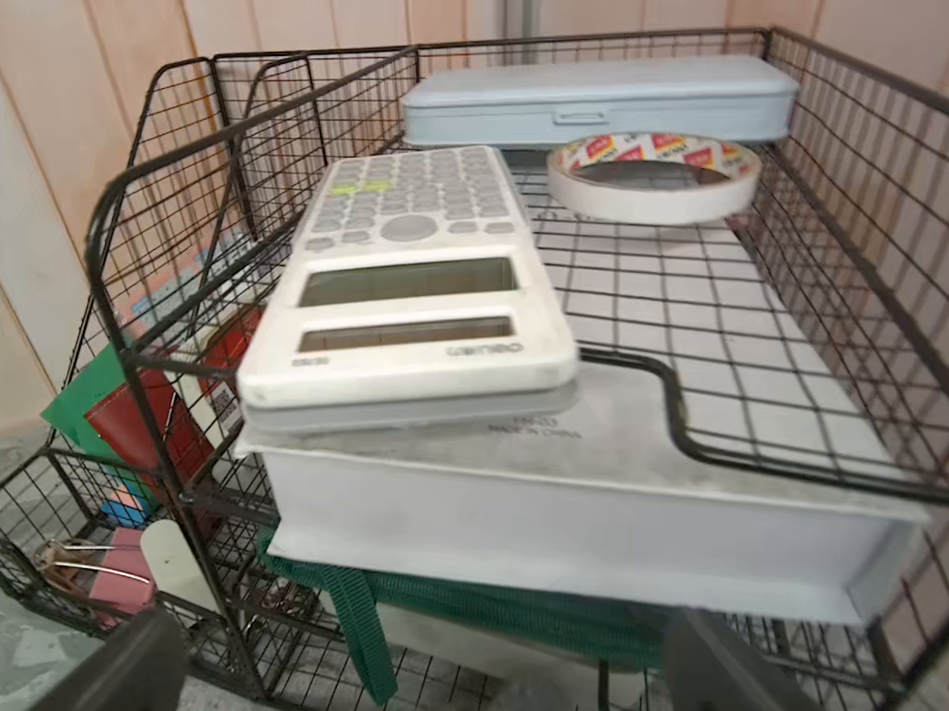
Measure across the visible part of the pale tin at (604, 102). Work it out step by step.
True span ≈ 20.3 cm
Edge pixels: (403, 108), (796, 97)
Apparent span = √((796 - 403)² + (108 - 97)²) = 393 px
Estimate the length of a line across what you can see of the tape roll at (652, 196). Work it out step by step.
True span ≈ 8.1 cm
Edge pixels: (549, 179), (759, 179)
Apparent span = 759 - 549 = 210 px
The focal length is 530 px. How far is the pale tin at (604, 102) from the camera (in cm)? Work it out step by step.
Depth = focal length × true span / apparent span = 530 × 20.3 / 393 = 27.4 cm
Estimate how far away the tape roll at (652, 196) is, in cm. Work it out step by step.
Depth = focal length × true span / apparent span = 530 × 8.1 / 210 = 20.4 cm
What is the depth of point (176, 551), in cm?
30.8
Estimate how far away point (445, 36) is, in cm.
46.7
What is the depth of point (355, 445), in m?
0.150
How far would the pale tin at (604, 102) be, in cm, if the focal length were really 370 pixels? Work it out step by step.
Depth = focal length × true span / apparent span = 370 × 20.3 / 393 = 19.1 cm
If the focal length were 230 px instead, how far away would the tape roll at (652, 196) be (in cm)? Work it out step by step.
Depth = focal length × true span / apparent span = 230 × 8.1 / 210 = 8.9 cm
